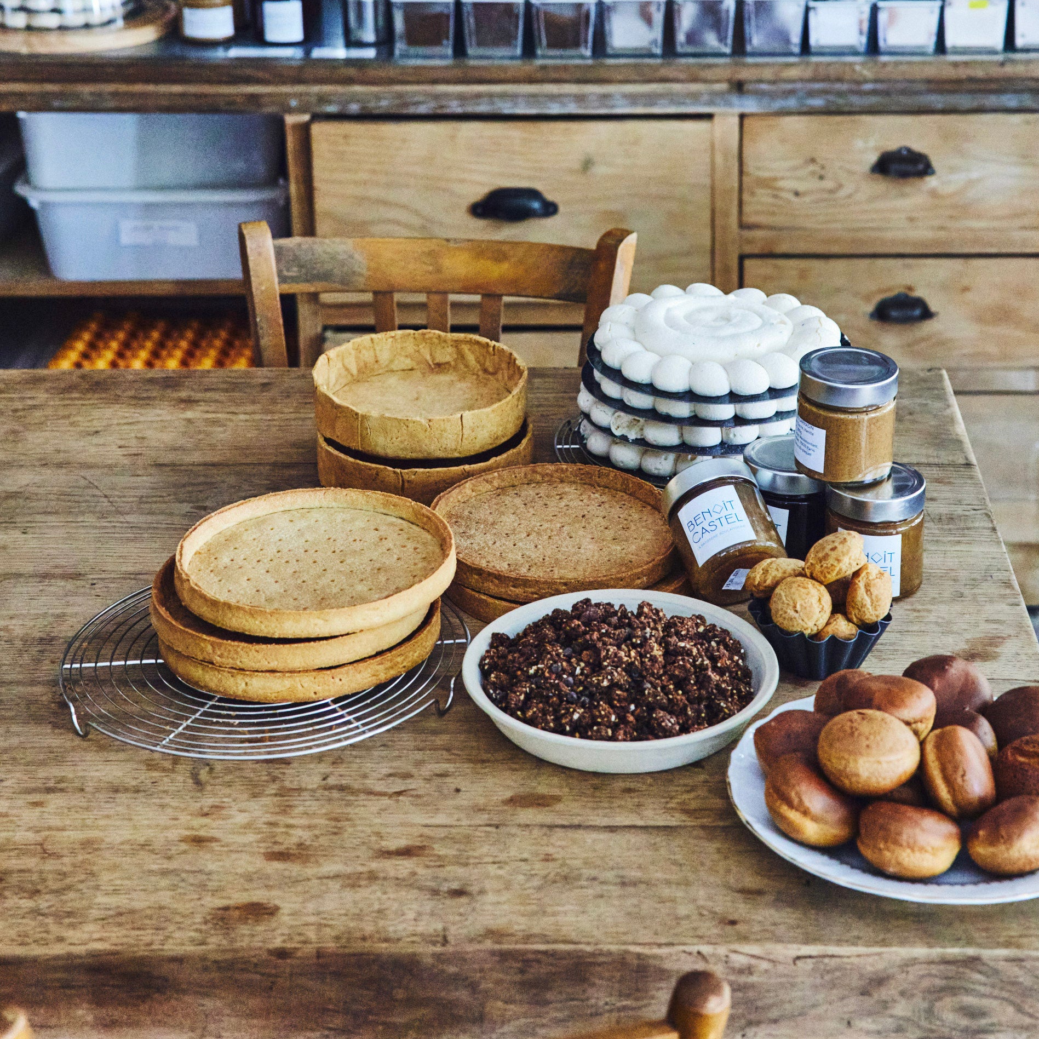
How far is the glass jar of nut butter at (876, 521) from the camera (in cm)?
135.1
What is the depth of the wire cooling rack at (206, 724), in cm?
127.5
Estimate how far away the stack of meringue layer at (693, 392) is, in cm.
157.5
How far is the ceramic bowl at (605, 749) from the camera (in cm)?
118.2
